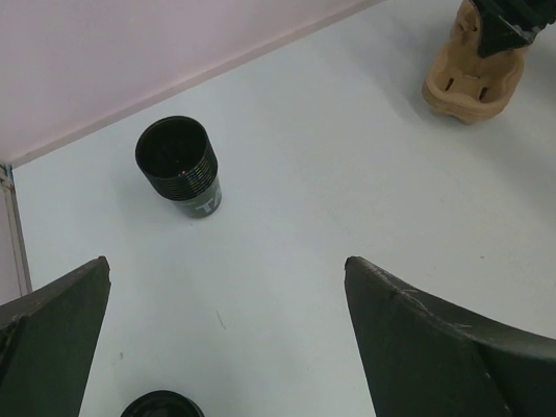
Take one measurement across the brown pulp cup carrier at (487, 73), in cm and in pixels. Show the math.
Physical size ≈ 10.7 cm
Edge pixels: (441, 50), (516, 87)
Apparent size = √((516 - 441)² + (87 - 50)²) = 84 px
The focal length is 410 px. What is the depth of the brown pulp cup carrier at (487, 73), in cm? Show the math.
Distance = focal length × physical size / apparent size = 410 × 10.7 / 84 = 52.2 cm
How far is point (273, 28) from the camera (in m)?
0.70
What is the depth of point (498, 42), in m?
0.50
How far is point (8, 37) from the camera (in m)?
0.55
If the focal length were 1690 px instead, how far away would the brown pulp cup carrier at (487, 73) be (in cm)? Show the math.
Distance = focal length × physical size / apparent size = 1690 × 10.7 / 84 = 215.3 cm
